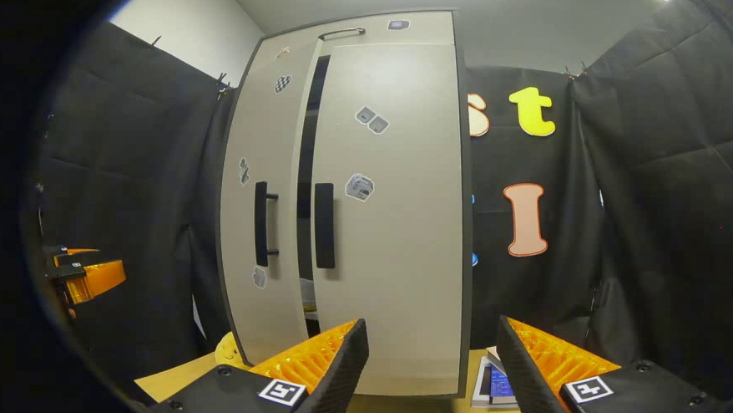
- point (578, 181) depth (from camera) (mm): 830
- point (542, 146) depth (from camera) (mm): 890
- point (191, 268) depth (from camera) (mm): 1015
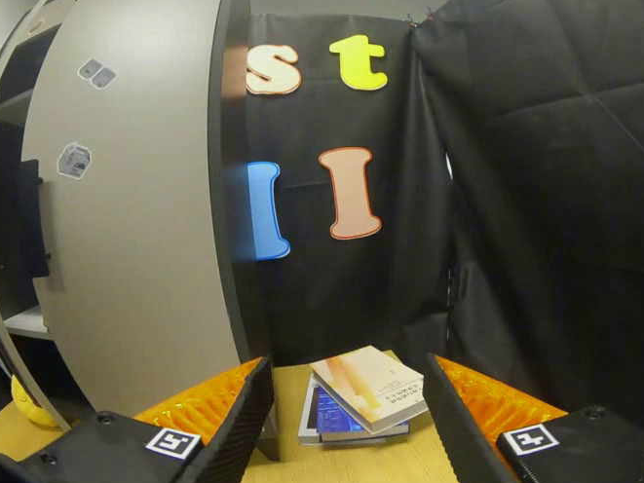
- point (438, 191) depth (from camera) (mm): 955
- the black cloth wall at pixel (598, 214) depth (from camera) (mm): 419
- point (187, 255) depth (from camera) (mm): 356
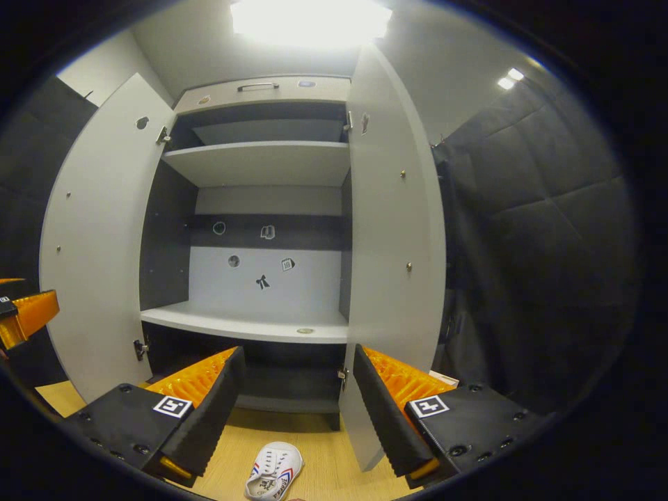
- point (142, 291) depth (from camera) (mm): 376
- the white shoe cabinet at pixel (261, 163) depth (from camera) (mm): 508
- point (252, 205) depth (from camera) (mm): 648
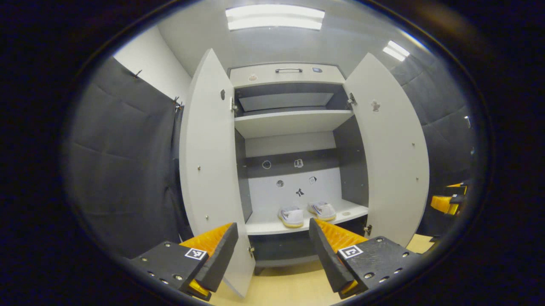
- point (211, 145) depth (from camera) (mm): 304
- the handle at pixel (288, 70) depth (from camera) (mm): 545
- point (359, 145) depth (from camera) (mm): 542
